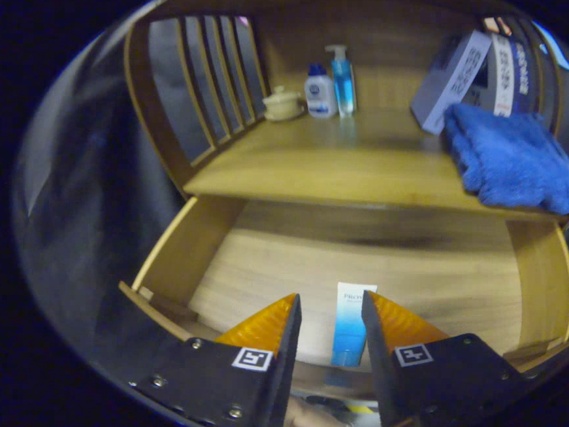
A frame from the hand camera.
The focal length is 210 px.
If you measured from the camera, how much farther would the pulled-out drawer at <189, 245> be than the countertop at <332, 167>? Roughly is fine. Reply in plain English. Around 6 cm, I think.
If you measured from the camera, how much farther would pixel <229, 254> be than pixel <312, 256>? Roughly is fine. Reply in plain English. Around 5 cm, I think.
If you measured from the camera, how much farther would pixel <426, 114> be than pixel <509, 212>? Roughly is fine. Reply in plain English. Around 14 cm, I think.
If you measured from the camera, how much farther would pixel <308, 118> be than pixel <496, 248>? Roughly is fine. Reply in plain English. Around 24 cm, I think.
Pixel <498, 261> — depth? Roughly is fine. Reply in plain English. Approximately 17 cm.
